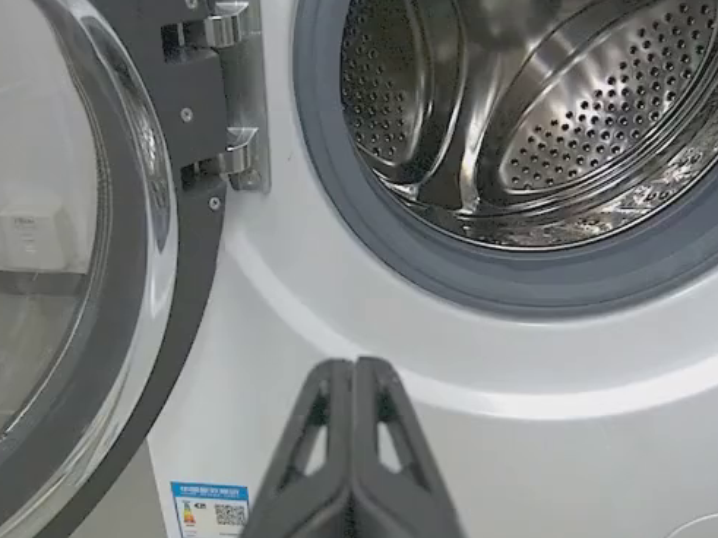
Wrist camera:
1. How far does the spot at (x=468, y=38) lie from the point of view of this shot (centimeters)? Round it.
Seen from the camera, the spot at (x=468, y=38) lies at a depth of 79 cm.
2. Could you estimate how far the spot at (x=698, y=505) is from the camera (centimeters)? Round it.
In camera coordinates, the spot at (x=698, y=505) has a depth of 56 cm.
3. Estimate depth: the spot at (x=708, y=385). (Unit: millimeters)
The spot at (x=708, y=385) is at a depth of 509 mm.
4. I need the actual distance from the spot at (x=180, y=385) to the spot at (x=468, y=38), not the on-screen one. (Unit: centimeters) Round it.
The spot at (x=180, y=385) and the spot at (x=468, y=38) are 49 cm apart.
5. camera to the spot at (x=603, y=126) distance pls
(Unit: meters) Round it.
The z-distance from the camera to the spot at (x=603, y=126) is 0.80 m.
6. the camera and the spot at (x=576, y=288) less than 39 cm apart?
no
